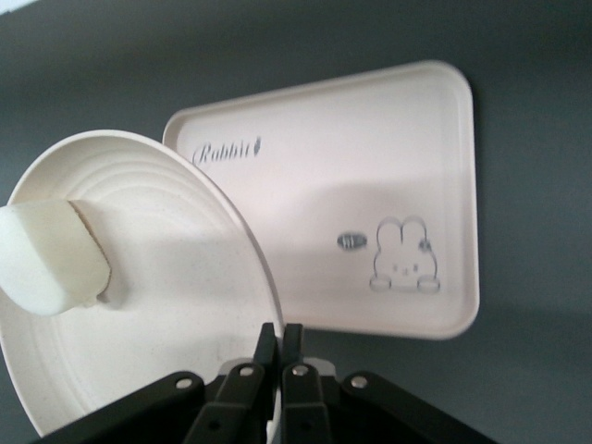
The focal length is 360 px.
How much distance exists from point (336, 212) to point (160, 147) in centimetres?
18.6

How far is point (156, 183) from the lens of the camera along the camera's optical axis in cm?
18.6

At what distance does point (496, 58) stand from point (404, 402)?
10.72 inches

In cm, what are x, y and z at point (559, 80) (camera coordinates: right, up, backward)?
(18.9, 10.4, -25.6)

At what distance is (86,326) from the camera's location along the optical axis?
9.02 inches

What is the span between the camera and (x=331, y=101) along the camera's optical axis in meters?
0.317

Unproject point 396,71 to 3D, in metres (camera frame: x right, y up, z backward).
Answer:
(0.081, 0.125, -0.294)

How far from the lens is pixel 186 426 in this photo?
0.108 meters

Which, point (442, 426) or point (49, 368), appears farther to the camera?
point (49, 368)

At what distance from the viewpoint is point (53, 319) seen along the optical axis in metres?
0.235

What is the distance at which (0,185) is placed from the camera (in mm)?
516

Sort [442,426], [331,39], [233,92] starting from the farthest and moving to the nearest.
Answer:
[233,92] > [331,39] > [442,426]

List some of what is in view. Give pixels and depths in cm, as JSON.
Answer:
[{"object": "tray", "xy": [370, 166], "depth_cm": 30.9}, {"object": "bun", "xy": [51, 260], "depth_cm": 18.5}]

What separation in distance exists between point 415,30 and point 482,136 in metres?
0.101

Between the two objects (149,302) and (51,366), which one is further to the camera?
(51,366)

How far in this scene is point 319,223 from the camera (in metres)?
0.331

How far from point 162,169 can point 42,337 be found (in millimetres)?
151

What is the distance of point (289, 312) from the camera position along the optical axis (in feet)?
1.151
